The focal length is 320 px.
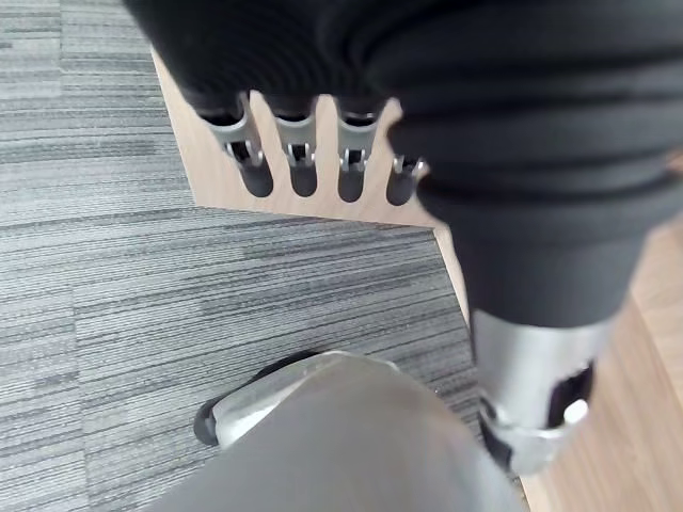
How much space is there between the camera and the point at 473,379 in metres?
0.562

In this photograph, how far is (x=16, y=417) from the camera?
1.216ft

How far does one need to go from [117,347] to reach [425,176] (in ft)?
1.639

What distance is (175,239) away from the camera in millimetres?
487

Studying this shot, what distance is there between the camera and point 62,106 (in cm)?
49.7

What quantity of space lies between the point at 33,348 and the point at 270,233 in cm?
33.2

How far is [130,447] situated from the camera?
39.5 centimetres

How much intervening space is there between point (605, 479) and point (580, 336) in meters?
0.676

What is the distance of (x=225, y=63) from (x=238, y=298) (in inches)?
18.03

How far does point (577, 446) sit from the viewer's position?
514 mm

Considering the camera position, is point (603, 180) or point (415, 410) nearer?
point (603, 180)

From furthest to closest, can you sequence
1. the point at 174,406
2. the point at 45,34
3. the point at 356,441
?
the point at 45,34 → the point at 174,406 → the point at 356,441

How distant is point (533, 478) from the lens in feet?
1.670

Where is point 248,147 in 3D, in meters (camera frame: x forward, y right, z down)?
(0.125, -0.039, -0.046)

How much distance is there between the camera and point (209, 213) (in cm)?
51.3

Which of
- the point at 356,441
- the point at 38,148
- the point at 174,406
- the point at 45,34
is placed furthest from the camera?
the point at 45,34

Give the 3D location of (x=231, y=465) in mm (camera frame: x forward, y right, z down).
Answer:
(79, -29, 49)

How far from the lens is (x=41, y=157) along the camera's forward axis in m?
0.465

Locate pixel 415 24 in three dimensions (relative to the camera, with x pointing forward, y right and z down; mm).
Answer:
(40, 8, -30)

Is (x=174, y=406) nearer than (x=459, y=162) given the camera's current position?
No

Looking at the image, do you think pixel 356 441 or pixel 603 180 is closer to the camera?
pixel 603 180

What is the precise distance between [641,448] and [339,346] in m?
0.512

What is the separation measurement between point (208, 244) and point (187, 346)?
15.3 centimetres
